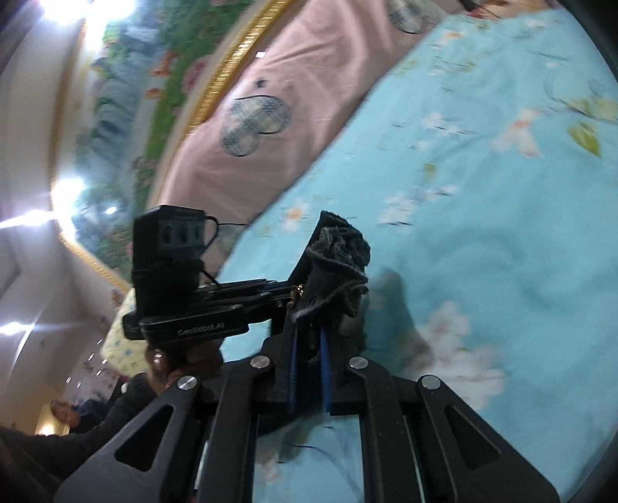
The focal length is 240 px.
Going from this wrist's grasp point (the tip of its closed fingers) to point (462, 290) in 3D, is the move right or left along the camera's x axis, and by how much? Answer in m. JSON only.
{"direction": "right", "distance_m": 0.082}

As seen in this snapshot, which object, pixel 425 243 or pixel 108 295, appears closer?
pixel 425 243

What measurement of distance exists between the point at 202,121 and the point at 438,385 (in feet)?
3.290

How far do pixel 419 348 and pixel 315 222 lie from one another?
325 mm

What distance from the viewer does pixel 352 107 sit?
519 millimetres

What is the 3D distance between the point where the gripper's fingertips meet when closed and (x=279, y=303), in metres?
0.027

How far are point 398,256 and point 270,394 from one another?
5.60 inches

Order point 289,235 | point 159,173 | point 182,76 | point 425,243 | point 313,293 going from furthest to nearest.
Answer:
point 159,173 > point 182,76 > point 289,235 > point 425,243 > point 313,293

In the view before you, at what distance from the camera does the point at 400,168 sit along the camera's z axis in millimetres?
239

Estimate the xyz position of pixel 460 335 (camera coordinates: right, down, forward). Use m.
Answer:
(0.075, 0.039, 0.093)

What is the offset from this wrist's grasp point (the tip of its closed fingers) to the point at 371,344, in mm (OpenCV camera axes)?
(43, 24, 21)

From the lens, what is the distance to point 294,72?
1.665 ft

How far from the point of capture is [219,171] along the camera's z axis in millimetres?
659

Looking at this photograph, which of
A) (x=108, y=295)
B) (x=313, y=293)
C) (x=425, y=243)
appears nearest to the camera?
(x=313, y=293)

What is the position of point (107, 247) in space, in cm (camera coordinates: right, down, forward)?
(-140.5, -5.0, 123.6)

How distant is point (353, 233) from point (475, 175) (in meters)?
0.104

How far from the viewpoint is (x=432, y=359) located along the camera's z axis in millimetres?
101

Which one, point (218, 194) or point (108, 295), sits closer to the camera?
point (218, 194)

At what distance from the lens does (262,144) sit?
24.35 inches

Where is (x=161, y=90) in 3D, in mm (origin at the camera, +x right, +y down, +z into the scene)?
(-603, -683, 668)

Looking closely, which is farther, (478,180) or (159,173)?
(159,173)

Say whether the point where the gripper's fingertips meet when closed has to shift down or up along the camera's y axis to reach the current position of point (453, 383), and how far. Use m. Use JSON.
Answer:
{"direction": "down", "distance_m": 0.023}

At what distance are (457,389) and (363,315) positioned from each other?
100 millimetres

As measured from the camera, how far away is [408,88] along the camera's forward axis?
1.021ft

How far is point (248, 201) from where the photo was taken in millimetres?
716

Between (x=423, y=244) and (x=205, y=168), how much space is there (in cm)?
69.0

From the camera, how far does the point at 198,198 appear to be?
71.1 cm
